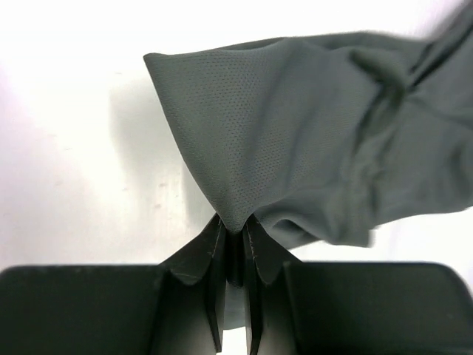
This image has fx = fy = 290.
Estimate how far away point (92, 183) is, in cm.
19.7
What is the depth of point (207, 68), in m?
0.11
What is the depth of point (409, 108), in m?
0.22
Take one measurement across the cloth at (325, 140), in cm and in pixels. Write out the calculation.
Actual size ≈ 16.6 cm
Opposite edges: (309, 37), (342, 243)
Apparent size = √((342 - 309)² + (243 - 37)²) = 209 px
